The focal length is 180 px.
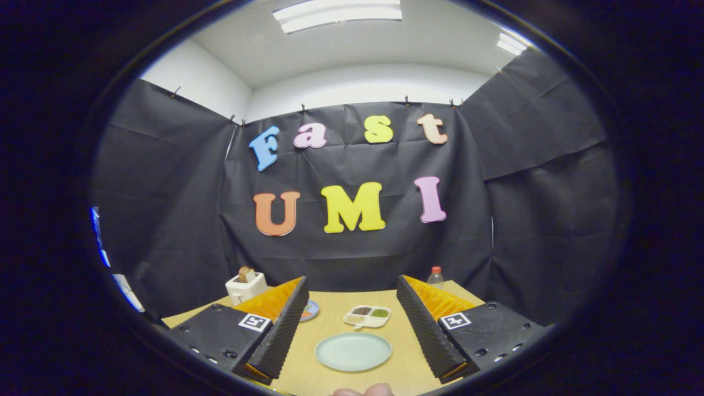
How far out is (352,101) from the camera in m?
1.25

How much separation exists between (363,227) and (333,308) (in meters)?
0.53

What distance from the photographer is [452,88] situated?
121.6 centimetres

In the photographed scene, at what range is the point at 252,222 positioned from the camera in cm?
98.8

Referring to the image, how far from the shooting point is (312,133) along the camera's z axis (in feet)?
3.58

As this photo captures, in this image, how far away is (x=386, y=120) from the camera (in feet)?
3.64

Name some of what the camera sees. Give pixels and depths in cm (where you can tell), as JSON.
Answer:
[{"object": "plate", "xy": [352, 352]}, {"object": "divided dish", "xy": [367, 315], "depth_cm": 53.6}, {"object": "small dish", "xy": [309, 311], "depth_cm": 56.3}, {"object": "bottle", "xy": [435, 278], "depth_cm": 51.1}, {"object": "worktop", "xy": [330, 379]}, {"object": "toaster", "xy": [245, 286], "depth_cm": 47.3}]

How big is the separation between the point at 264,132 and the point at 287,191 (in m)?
0.60

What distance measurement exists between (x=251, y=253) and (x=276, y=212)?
0.36 metres

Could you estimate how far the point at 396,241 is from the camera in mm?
962

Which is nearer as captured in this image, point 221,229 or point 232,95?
point 221,229

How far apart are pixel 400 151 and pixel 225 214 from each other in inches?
49.59

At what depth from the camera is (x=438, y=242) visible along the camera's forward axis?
0.96 meters

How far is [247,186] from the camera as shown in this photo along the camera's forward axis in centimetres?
103.6

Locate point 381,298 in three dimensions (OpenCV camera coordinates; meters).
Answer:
(0.115, 0.517, 0.711)

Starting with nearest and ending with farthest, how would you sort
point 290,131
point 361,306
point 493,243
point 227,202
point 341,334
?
1. point 341,334
2. point 361,306
3. point 493,243
4. point 227,202
5. point 290,131

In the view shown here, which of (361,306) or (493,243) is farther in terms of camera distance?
(493,243)

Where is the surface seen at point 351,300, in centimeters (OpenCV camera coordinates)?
(-2.4, 52.5, 71.2)
